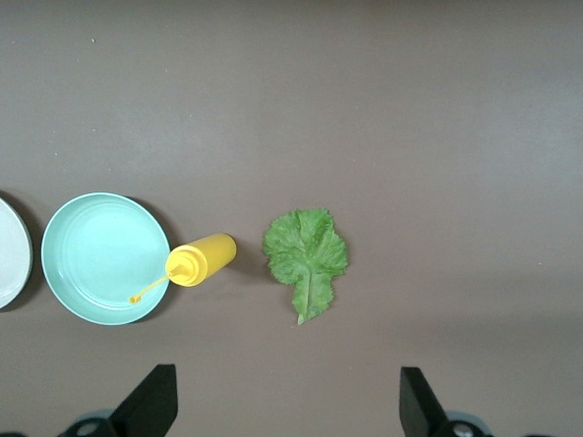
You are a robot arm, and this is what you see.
Prompt: Is the list [the leaf, the yellow bottle seen at (195, 260)] already sorted by image x from smallest to largest, with x growing rightward? Answer in JSON.
Response: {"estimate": "no"}

Prompt: Seen from the camera, does reaching the leaf from its left put the hand between the yellow bottle seen at (195, 260) and the leaf? Answer in JSON.
Response: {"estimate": "yes"}

